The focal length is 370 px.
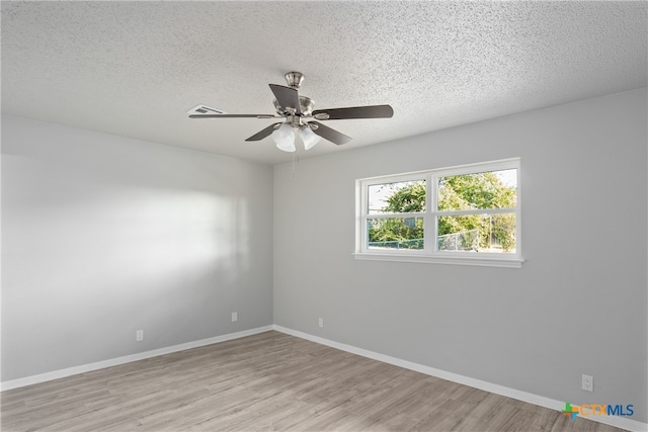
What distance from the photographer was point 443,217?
3918mm

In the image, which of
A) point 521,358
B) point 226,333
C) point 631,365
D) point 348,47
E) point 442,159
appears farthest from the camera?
point 226,333

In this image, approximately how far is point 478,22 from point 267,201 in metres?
4.15

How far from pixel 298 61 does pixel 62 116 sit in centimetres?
255

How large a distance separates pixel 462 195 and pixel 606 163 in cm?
122

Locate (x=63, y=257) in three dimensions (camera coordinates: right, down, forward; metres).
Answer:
(-2.59, 0.41, 3.70)

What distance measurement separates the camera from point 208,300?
4.87m

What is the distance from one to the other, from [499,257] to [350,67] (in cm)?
221

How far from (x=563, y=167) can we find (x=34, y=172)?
475 centimetres

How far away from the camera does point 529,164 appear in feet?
10.6

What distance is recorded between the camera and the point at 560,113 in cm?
308

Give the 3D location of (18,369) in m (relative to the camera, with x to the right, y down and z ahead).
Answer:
(-2.80, 1.41, 3.41)

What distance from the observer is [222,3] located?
1.77m

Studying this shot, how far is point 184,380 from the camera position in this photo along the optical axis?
3.59 metres

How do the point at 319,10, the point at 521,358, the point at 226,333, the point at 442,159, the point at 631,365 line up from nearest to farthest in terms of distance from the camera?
the point at 319,10, the point at 631,365, the point at 521,358, the point at 442,159, the point at 226,333

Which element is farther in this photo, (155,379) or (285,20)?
(155,379)

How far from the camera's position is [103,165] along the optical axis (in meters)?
4.02

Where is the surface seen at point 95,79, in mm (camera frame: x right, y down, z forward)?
(-1619, -969, 2641)

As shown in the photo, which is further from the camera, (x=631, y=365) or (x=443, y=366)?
(x=443, y=366)

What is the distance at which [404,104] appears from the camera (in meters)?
3.11

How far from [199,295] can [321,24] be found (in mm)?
3827

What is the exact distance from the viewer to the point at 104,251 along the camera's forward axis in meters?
3.98

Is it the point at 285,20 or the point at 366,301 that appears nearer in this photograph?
the point at 285,20
